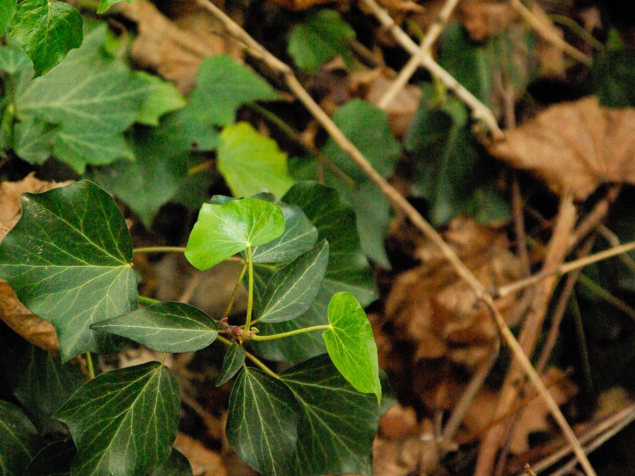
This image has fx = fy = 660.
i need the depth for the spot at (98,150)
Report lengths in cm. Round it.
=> 31 cm
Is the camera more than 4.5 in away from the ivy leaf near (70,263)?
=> Yep
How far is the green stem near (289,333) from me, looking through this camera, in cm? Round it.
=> 22 cm
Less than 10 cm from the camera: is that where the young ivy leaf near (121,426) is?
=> Nope
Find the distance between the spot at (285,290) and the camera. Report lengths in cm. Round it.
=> 22 cm
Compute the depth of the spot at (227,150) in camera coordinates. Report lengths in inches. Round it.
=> 14 in
